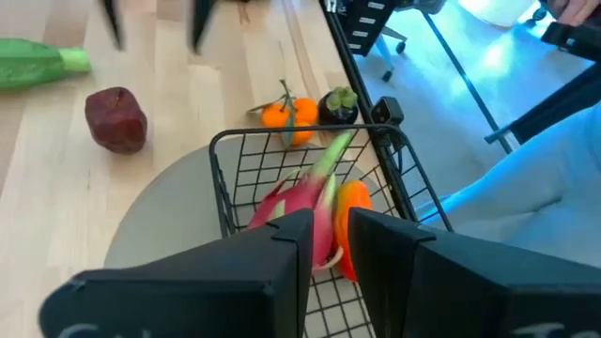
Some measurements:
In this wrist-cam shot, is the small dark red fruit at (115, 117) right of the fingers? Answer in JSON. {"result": false}
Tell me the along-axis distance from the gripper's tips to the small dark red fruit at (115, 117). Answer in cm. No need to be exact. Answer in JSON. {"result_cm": 22}
